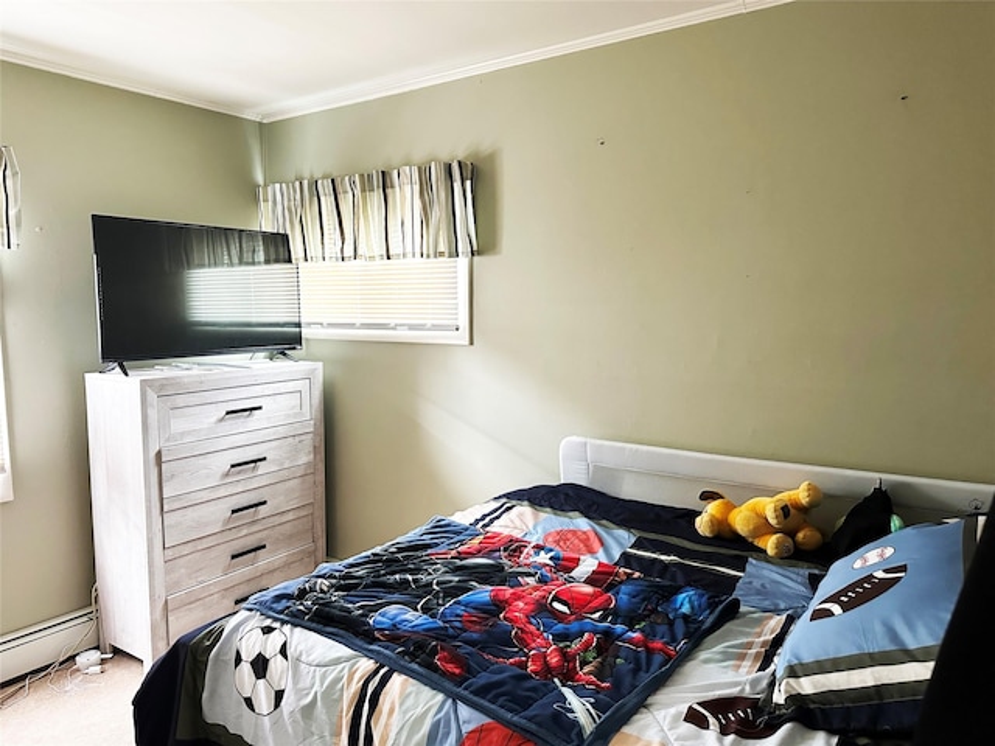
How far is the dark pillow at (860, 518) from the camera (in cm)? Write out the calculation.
Edges: (828, 555), (891, 499)
Physical span ~ 24.7 cm
Span in pixels = sqrt((891 - 828)**2 + (555 - 499)**2) = 84 px
Focal length ~ 720 px
Distance from the camera = focal length * physical span / span in pixels = 720 * 24.7 / 84 = 211.7 cm
